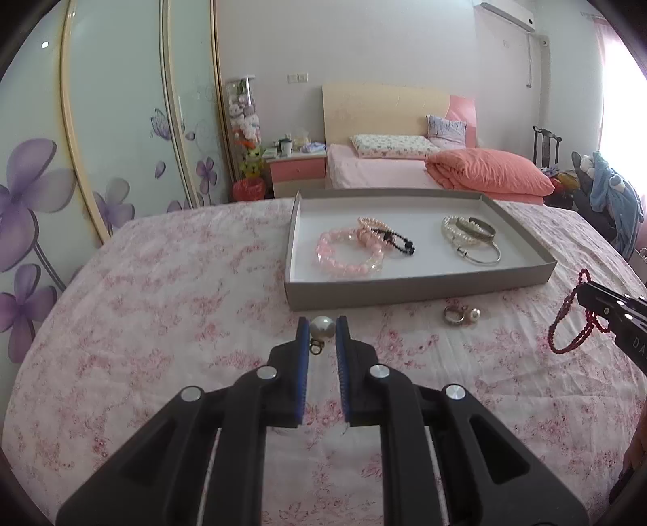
<question>Determine the distance from the floral bedspread @ (162, 291) to the grey tray @ (404, 287).</question>
<answer>Approximately 26.5 cm.</answer>
<question>what's the real distance pixel (434, 261) to pixel (152, 255)</question>
<answer>Approximately 39.1 cm.</answer>
<question>Report the depth value at the grey tray @ (404, 287).</question>
<answer>Approximately 20.8 cm.</answer>
<question>checking depth order, pixel (152, 255) or the floral bedspread @ (162, 291) nearer the camera?</question>
<answer>The floral bedspread @ (162, 291).</answer>
<question>Let me know whether pixel (193, 196) is farther from the camera than 60 cm. Return a boolean.</question>
<answer>True</answer>
